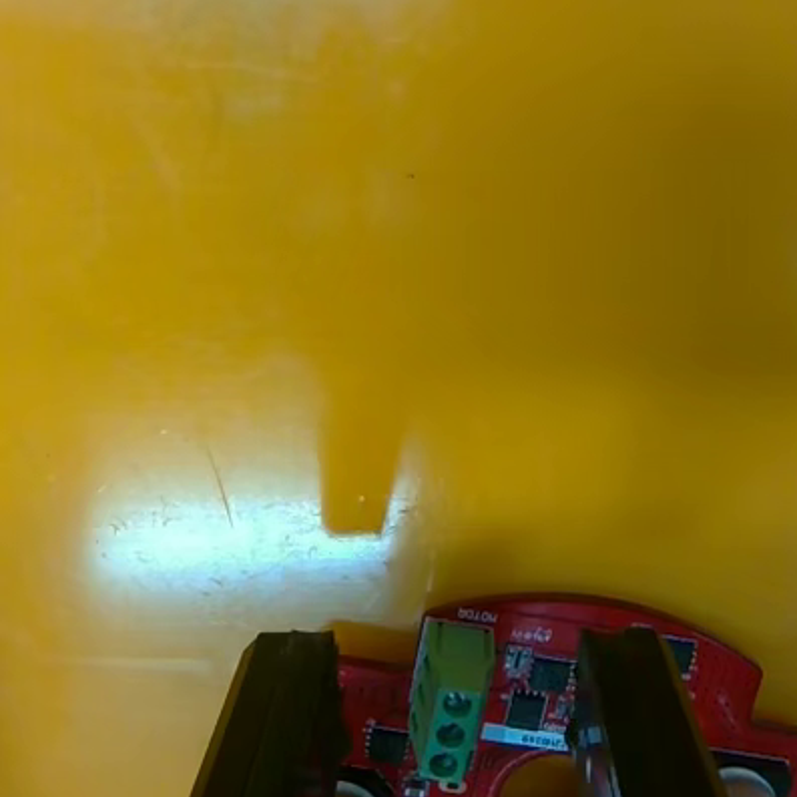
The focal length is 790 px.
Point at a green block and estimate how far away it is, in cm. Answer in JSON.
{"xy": [454, 683], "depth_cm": 11.2}
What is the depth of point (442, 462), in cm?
11.2
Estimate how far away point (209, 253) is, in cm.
10.1
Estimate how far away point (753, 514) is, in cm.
11.4
